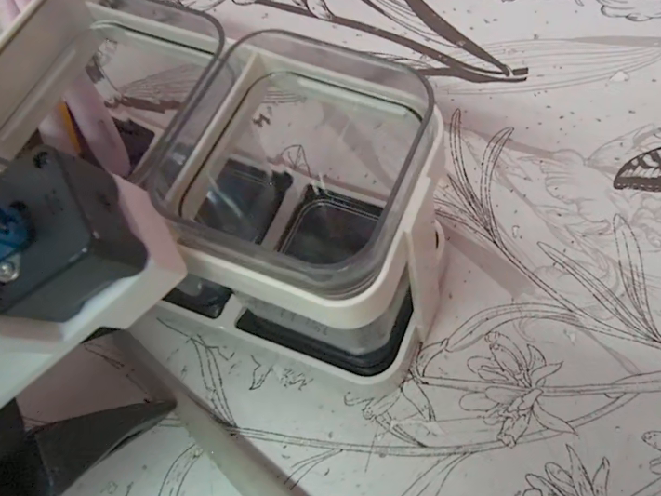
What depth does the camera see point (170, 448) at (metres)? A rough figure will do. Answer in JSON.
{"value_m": 0.28}

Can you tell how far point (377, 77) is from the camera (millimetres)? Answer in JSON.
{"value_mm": 220}

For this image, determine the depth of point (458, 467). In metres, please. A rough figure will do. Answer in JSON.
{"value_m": 0.26}

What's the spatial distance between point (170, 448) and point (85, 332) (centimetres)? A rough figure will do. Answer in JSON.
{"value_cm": 11}

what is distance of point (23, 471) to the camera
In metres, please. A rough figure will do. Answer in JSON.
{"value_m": 0.22}

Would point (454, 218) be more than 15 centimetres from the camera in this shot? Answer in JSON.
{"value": true}

